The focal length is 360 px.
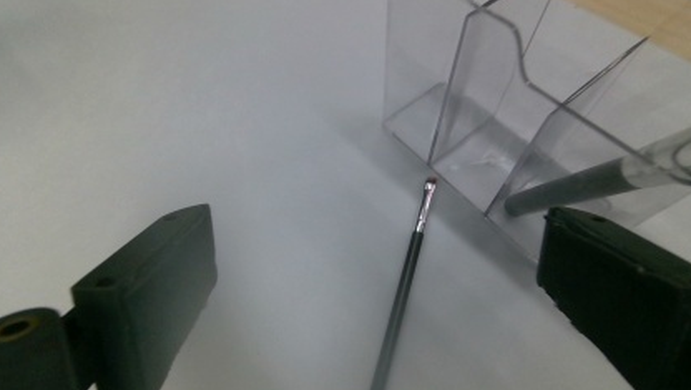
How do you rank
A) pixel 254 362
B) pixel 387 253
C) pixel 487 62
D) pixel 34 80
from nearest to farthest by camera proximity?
1. pixel 487 62
2. pixel 254 362
3. pixel 387 253
4. pixel 34 80

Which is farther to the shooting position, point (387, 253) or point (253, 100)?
point (253, 100)

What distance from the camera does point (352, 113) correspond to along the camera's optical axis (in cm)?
22.8

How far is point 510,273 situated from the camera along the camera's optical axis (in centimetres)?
17.4

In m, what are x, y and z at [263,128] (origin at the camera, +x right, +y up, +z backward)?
(-0.051, 0.042, -0.226)

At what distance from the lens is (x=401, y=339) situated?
0.163 m

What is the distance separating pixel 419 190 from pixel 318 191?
0.184 feet

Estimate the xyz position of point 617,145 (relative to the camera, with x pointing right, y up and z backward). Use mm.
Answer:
(81, 15, -107)

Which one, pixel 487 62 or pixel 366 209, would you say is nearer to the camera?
pixel 487 62

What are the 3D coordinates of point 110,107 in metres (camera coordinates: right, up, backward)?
(-0.159, 0.060, -0.242)

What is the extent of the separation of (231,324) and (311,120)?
0.416 feet

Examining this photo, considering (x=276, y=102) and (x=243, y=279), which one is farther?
(x=276, y=102)

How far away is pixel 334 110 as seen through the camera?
0.230m

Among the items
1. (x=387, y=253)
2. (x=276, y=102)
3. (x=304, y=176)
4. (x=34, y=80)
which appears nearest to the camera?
(x=387, y=253)

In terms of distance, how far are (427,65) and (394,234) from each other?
0.083 metres

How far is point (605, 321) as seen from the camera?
7.3 centimetres

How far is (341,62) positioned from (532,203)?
0.527 feet

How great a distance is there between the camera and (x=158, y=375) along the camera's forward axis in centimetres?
6.7

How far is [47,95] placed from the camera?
250mm

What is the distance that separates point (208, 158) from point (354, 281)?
0.115 meters

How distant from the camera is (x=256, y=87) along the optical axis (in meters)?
0.243

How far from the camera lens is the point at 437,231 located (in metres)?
0.187

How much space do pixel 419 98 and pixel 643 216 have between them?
0.325 ft
